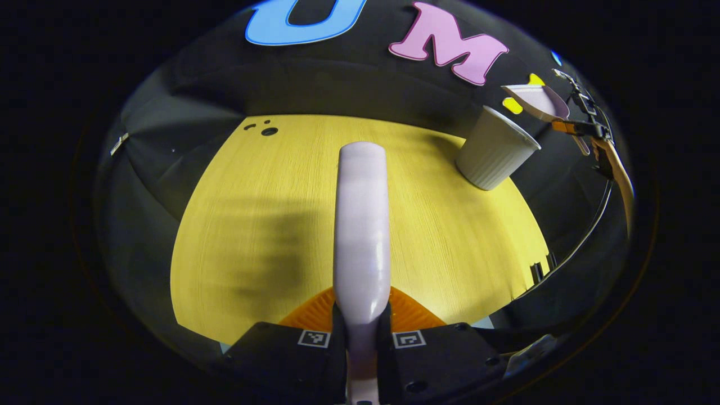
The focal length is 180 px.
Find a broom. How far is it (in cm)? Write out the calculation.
Position in the image: (361, 225)
Edges: (333, 273), (390, 273)
Span in the image = 390 - 333 = 57 px
True span ≈ 3.7 cm
Depth = focal length × true span / span in the image = 180 × 3.7 / 57 = 11.7 cm
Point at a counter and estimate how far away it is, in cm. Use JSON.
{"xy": [270, 225], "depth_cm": 29.7}
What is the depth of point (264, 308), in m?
0.210
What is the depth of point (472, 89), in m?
0.376
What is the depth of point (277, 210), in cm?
31.6
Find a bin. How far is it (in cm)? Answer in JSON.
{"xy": [495, 149], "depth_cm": 35.0}
